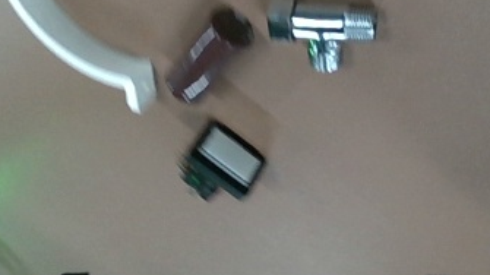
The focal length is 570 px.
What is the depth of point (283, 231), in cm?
44.4
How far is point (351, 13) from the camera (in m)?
0.304
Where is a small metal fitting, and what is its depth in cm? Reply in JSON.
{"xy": [326, 27], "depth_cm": 30.5}
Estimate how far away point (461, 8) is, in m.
0.298
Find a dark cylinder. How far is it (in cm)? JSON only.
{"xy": [225, 35], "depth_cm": 32.0}
